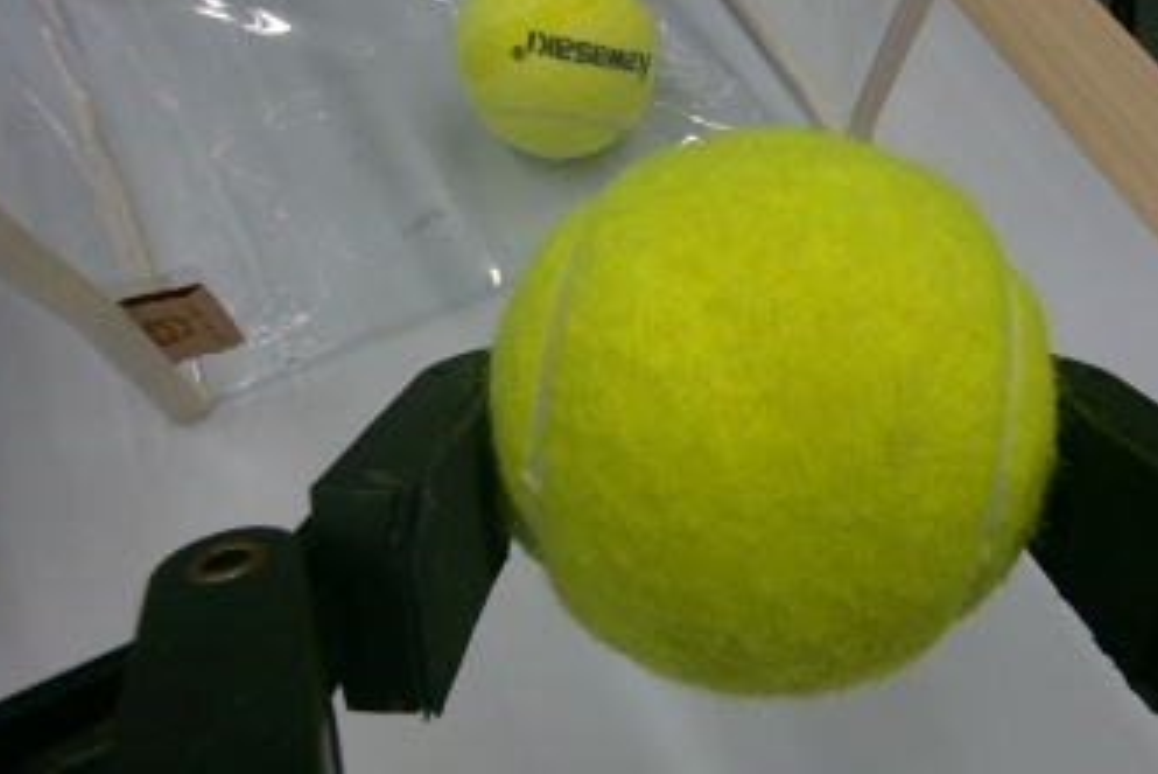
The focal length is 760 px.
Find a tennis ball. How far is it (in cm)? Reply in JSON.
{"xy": [774, 390], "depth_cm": 6.5}
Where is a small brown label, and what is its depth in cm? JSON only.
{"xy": [183, 320], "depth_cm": 18.8}
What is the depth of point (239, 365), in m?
0.23
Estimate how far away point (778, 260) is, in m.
0.07
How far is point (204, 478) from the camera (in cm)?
21.8
